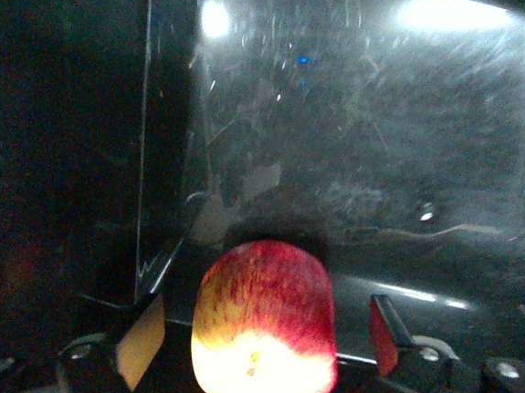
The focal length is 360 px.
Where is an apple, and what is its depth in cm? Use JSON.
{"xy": [264, 317], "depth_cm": 13.8}
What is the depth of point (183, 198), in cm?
19.2
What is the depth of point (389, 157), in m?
0.174
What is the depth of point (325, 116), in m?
0.170
